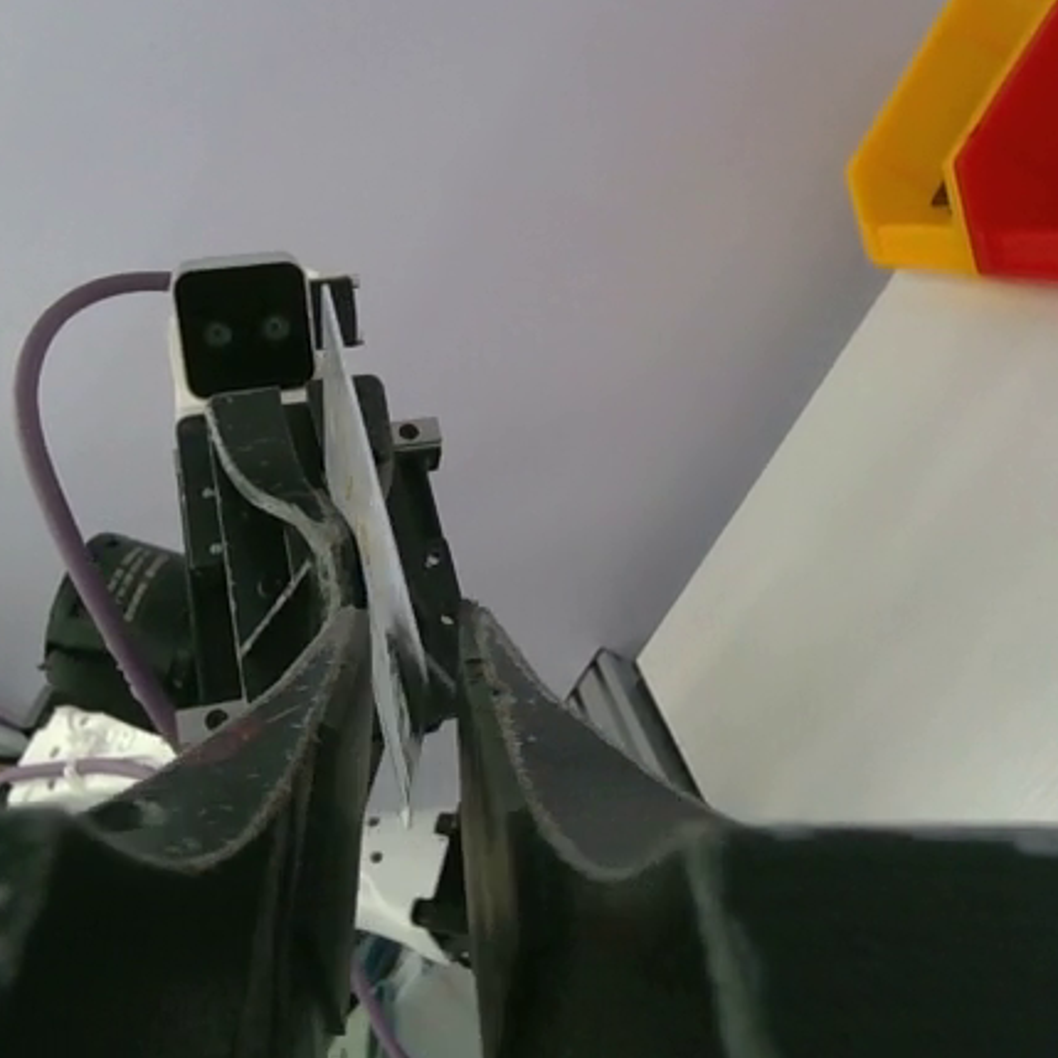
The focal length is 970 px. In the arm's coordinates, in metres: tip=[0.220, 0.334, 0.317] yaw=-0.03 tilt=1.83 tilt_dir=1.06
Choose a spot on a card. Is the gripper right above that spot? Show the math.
Card: pixel (368, 524)
Going straight down, the gripper lands: right of the picture
Offset right in the picture ~ -0.004 m
Offset up in the picture ~ 0.043 m
Picture right, in the arm's axes = (cos(yaw), sin(yaw)) = (cos(-0.03), sin(-0.03)) = (1.000, -0.030)
Picture up, in the arm's axes = (-sin(yaw), cos(yaw)) = (0.030, 1.000)
Move = offset right * picture right + offset up * picture up = -0.004 * (1.000, -0.030) + 0.043 * (0.030, 1.000) = (-0.003, 0.043) m
New position = tip + move = (0.220, 0.334) + (-0.003, 0.043) = (0.217, 0.377) m
Length of the move = sqrt((-0.003)**2 + 0.043**2) = 0.043 m
Lined up (within 0.02 m)? 0.043 >= 0.02, so no
